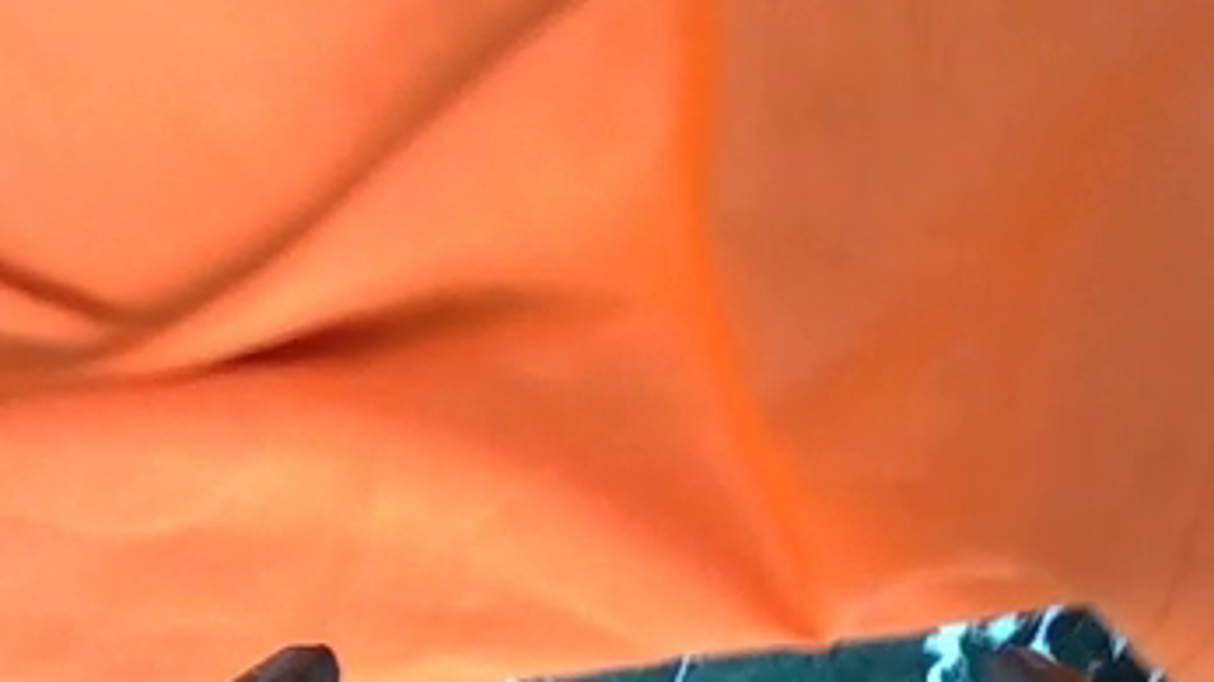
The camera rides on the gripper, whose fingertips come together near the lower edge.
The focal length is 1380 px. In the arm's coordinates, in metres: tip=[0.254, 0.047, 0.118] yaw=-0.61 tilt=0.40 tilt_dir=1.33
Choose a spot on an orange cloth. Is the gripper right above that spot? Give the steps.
Orange cloth: at (474, 169)
Spot straight below the gripper: (741, 364)
Gap right in the image ≈ -0.045 m
Gap up in the image ≈ 0.030 m
Image right, in the arm's axes = (cos(yaw), sin(yaw)) = (cos(-0.61), sin(-0.61)) = (0.820, -0.573)
Image up, in the arm's axes = (-sin(yaw), cos(yaw)) = (0.573, 0.820)
Move = gap right × image right + gap up × image up = -0.045 × (0.820, -0.573) + 0.030 × (0.573, 0.820) = (-0.020, 0.050) m
Goal = tip + move = (0.254, 0.047) + (-0.020, 0.050) = (0.234, 0.097) m
Length of the move = √((-0.020)² + 0.050²) = 0.054 m
Lined up (within 0.02 m)? 0.054 ≥ 0.02, so no
